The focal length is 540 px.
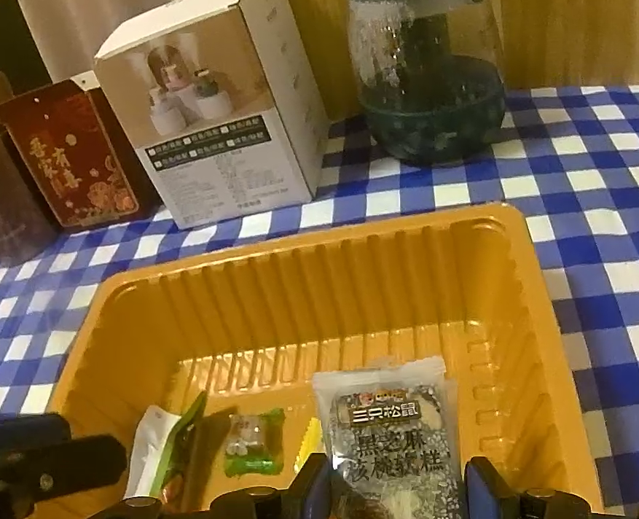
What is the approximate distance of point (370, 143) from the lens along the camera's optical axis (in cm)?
51.3

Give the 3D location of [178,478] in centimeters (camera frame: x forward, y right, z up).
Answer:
(27.6, -8.1, -11.7)

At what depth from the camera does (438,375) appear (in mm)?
146

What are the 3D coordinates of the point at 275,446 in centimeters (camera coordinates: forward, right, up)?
(28.8, -2.6, -10.2)

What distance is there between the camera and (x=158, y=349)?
0.357m

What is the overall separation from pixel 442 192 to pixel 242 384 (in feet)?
0.714

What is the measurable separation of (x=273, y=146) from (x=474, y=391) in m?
0.251

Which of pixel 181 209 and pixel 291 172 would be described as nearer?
pixel 291 172

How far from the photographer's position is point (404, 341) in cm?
32.1

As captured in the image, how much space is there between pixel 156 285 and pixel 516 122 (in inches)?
13.79

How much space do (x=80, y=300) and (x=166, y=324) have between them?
0.515 feet

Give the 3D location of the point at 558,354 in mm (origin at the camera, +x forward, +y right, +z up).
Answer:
(211, 100, -39)

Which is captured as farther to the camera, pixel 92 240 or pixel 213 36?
pixel 92 240

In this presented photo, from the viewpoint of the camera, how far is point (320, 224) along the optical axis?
1.431 feet

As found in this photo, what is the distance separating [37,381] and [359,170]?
32.9 centimetres

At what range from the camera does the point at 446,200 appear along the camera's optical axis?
41.7 cm

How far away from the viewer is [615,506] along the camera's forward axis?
20.8 cm

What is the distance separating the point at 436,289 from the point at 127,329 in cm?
20.0

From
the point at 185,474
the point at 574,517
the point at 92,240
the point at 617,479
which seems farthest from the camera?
the point at 92,240

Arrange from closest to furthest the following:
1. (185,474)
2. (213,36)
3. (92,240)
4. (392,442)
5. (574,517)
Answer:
(574,517), (392,442), (185,474), (213,36), (92,240)

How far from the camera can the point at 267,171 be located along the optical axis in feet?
1.464

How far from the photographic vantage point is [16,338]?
0.447 metres
